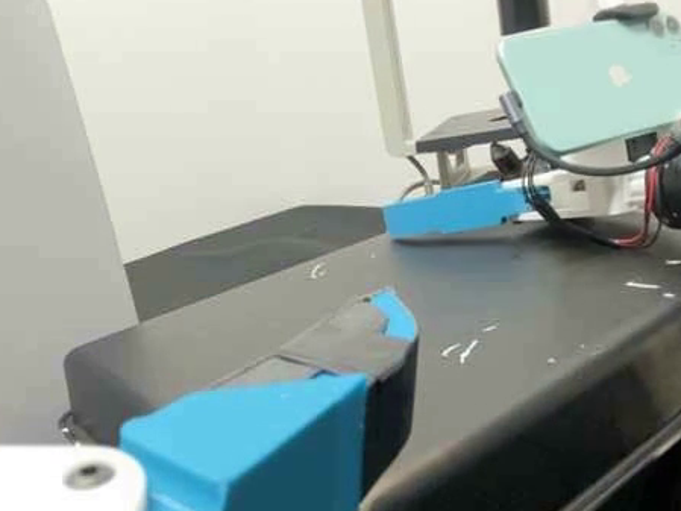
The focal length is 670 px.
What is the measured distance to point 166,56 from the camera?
124.0cm

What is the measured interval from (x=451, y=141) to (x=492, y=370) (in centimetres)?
40.6

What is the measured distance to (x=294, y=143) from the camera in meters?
1.391

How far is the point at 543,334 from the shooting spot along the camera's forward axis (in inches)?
12.09

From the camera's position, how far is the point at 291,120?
137.8 cm

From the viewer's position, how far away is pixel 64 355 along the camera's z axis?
1.411 ft

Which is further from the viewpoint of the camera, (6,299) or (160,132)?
(160,132)

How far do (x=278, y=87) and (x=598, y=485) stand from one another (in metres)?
1.215

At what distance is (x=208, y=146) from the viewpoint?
1.314 meters

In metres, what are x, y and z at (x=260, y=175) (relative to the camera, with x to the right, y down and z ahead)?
(-0.168, -0.169, 1.403)

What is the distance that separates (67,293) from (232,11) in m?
1.039

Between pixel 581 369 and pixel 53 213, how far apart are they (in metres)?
0.326

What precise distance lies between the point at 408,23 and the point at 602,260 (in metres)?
0.851

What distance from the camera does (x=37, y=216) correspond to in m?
0.418

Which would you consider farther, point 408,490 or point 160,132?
point 160,132

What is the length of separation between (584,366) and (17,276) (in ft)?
1.064

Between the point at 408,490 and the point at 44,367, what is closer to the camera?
the point at 408,490

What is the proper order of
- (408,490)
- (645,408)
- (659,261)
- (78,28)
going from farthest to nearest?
(78,28) → (659,261) → (645,408) → (408,490)

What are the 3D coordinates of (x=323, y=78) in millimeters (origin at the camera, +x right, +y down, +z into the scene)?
(-32, -341, 1291)

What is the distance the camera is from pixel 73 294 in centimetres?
43.5

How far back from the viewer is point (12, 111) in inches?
16.10

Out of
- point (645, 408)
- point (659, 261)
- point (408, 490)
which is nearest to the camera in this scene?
point (408, 490)

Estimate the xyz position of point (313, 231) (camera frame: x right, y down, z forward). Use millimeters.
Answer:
(-48, -43, 1186)
